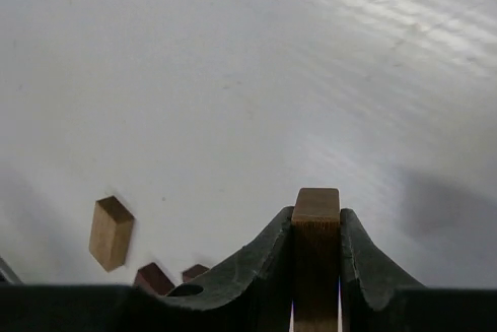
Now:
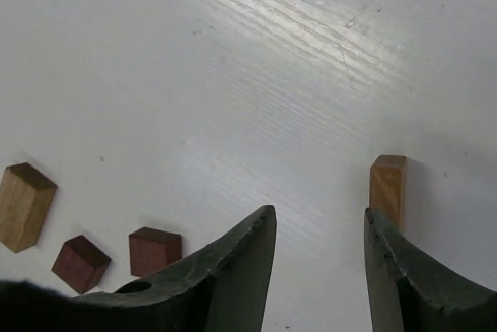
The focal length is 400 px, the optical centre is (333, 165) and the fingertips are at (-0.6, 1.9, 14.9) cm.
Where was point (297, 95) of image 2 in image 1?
[319, 146]
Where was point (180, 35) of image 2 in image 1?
[215, 89]
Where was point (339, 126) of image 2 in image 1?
[357, 174]
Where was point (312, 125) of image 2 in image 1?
[334, 173]
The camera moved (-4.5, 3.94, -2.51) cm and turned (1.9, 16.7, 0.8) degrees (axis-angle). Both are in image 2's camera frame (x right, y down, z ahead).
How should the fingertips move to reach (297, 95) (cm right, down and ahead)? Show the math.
In image 1: (319, 146)
Lens distortion: small
With the camera's turn undone = (319, 146) rotated by (-1.9, -16.7, -0.8) degrees = (197, 160)
Parallax in x = 197 - 297 = -100 px
Pixels from centre = 197 - 333 = -136 px
Depth = (focal length · move right - pixels from centre · move ahead) / parallax = (400 · (-4.5) - (-136) · (-2.51)) / (-100) = (-1800 - 341.36) / (-100) = -2141.36 / (-100) = 21.4 cm
Right of the camera = (x - centre x) · depth / focal length = (297 - 333) · 21.4 / 400 = -1.9 cm
Down from the camera = (y - centre y) · depth / focal length = (95 - 165) · 21.4 / 400 = -3.7 cm
Offset = (right, down, depth) - fingertips = (-1.9, -3.7, 21.4) - (-0.6, 1.9, 14.9) = (-1.3, -5.6, 6.5) cm
Is that point where the fingertips would close? no
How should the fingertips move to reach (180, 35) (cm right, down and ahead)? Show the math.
In image 1: (215, 89)
Lens distortion: small
With the camera's turn undone = (215, 89) rotated by (-1.9, -16.7, -0.8) degrees = (72, 96)
Parallax in x = 72 - 180 = -108 px
Pixels from centre = 72 - 333 = -261 px
Depth = (focal length · move right - pixels from centre · move ahead) / parallax = (400 · (-4.5) - (-261) · (-2.51)) / (-108) = (-1800 - 655.11) / (-108) = -2455.11 / (-108) = 22.7 cm
Right of the camera ≈ -8.9 cm
Down from the camera ≈ -7.5 cm
Offset = (right, down, depth) - fingertips = (-8.9, -7.5, 22.7) - (-0.6, 1.9, 14.9) = (-8.3, -9.4, 7.8) cm
Is that point where the fingertips would close? no
